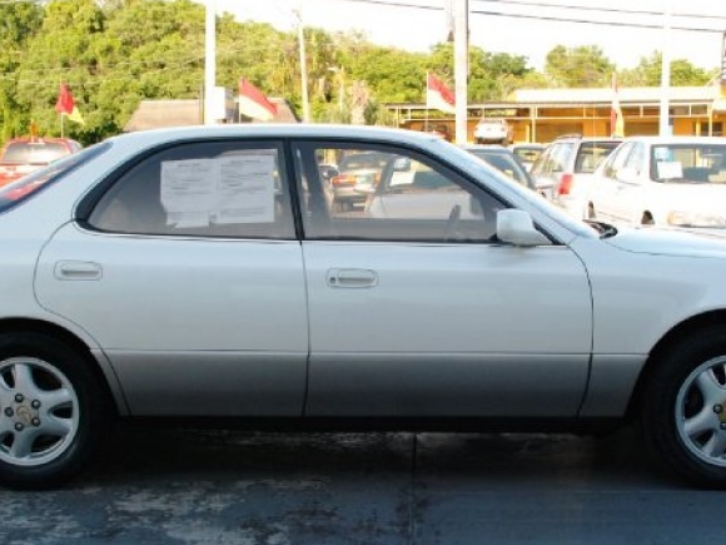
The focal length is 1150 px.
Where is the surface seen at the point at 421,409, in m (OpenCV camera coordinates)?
(0.25, 0.58, 4.83)

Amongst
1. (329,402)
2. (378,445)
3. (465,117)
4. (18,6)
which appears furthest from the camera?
(18,6)

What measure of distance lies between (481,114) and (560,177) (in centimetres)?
3879

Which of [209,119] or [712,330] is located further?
[209,119]

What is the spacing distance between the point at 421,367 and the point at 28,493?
1.79 m

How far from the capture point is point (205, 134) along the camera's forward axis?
507 cm

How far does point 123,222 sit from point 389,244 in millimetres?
1153

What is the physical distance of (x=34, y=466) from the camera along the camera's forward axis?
4892 mm

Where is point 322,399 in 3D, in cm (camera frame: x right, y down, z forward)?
(-17, 53, 483)

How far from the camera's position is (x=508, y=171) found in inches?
599

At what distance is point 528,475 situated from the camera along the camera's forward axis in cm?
525

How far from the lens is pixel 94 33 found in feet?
222

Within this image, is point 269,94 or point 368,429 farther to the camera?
point 269,94

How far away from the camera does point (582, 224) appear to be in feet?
16.8

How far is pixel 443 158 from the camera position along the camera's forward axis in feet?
16.5

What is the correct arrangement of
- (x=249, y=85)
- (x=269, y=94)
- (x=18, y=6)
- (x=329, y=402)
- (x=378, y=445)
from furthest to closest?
(x=18, y=6) > (x=269, y=94) > (x=249, y=85) > (x=378, y=445) > (x=329, y=402)

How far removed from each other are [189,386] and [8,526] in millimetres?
910

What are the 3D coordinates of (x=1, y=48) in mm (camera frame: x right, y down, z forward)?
(-23074, -14313, 73242)

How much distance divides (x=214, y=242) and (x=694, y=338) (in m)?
2.08

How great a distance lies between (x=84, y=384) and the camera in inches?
191

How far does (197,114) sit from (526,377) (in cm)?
3420

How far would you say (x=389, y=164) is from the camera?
5.05 meters

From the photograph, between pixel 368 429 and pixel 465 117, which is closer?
pixel 368 429
